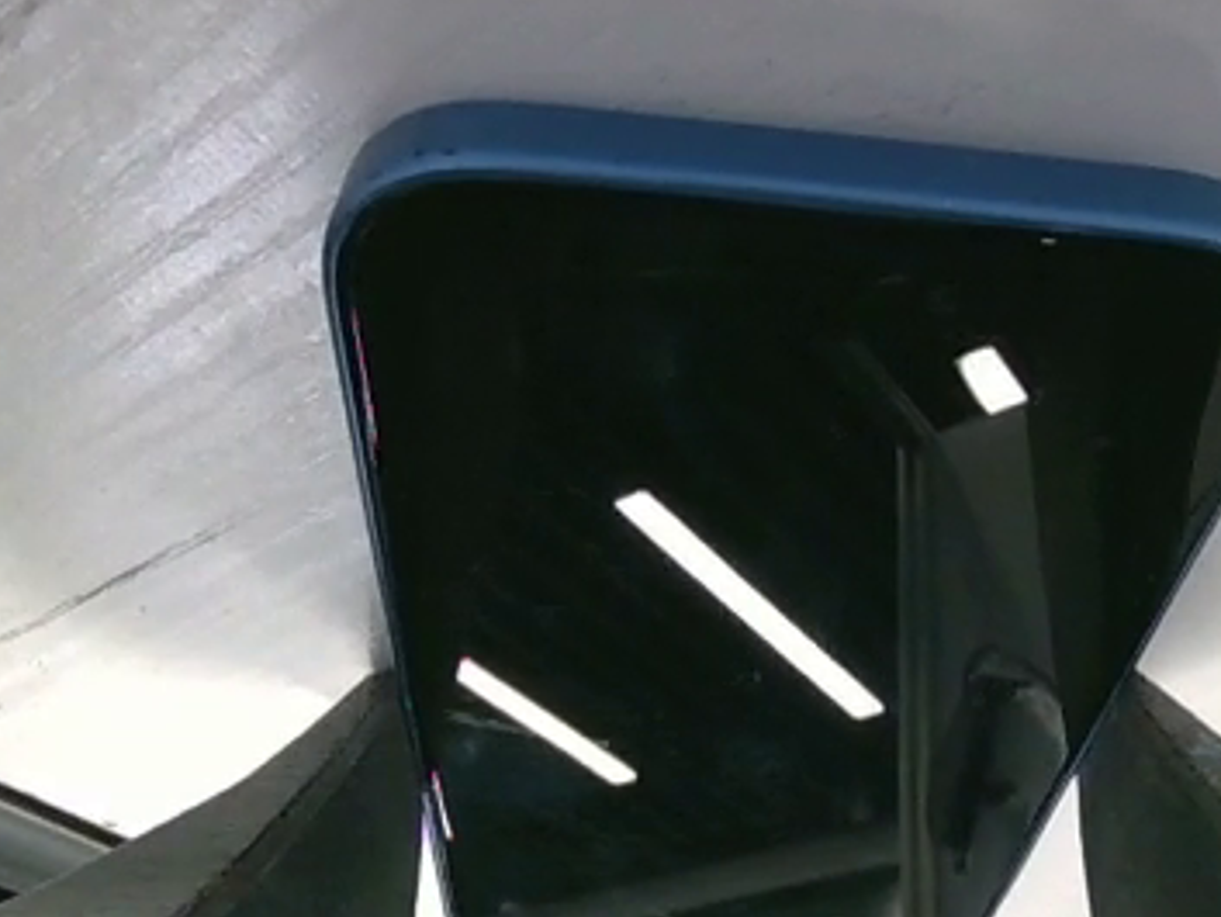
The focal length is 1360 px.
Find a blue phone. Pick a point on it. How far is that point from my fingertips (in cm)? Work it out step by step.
Where the fingertips would meet: at (768, 693), depth ≈ 14.9 cm
Blue phone: at (800, 465), depth ≈ 11.0 cm
Ahead = object depth - fingertip depth = 11.0 - 14.9 = -3.9 cm
Right of the fingertips ≈ 0.3 cm
Down from the fingertips ≈ -2.3 cm
Straight-line distance = sqrt(ahead^2 + right^2 + down^2) = sqrt((-3.9)^2 + 0.3^2 + (-2.3)^2) = 4.5 cm
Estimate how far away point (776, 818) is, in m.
0.152
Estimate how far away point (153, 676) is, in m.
0.145
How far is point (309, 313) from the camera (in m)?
0.107
